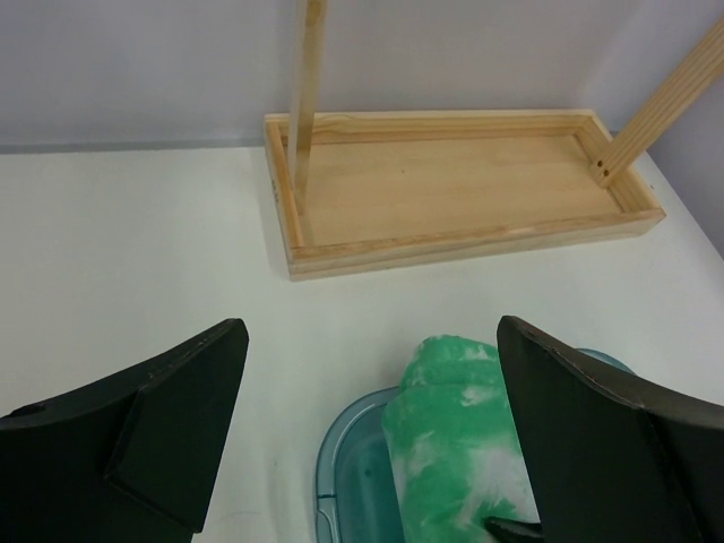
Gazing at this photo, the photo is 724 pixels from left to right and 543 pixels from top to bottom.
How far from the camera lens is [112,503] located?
7.5 centimetres

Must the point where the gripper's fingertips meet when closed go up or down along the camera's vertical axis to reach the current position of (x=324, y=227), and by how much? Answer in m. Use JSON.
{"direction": "up", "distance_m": 0.078}

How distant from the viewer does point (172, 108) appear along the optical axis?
585 millimetres

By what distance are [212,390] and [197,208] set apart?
495mm

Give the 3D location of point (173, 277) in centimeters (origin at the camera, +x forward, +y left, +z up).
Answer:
(51.2, 22.6, -0.6)

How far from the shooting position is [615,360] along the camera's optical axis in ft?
1.888

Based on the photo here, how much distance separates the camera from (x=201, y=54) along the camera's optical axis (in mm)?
533

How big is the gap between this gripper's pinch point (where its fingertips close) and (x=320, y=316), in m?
0.381

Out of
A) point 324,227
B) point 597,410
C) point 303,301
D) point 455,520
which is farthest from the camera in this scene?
point 324,227

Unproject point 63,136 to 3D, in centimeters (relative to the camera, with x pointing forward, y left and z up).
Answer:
(57.7, 40.2, 18.0)

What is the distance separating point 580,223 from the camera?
2.050 ft

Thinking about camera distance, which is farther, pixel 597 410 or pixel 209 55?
pixel 209 55

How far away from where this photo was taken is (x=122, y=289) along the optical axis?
0.494 m

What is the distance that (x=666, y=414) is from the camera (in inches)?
2.60

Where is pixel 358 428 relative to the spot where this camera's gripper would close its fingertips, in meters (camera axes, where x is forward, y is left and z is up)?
(0.243, 0.010, -0.120)

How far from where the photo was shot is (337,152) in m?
0.657

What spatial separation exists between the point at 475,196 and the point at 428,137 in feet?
0.411

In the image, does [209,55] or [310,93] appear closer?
[310,93]

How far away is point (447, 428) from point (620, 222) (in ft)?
1.531

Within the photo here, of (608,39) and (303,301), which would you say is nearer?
(303,301)

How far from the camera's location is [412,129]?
0.682 meters

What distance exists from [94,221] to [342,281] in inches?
12.12

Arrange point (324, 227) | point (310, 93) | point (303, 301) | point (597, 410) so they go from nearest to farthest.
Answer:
point (597, 410) < point (310, 93) < point (303, 301) < point (324, 227)

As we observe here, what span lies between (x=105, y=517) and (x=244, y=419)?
15.73 inches

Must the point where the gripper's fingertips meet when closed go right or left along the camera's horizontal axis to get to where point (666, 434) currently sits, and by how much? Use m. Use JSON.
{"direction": "right", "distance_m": 0.042}

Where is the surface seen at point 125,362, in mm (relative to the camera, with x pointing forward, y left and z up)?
(455, 252, -94)

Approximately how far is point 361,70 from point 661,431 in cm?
62.6
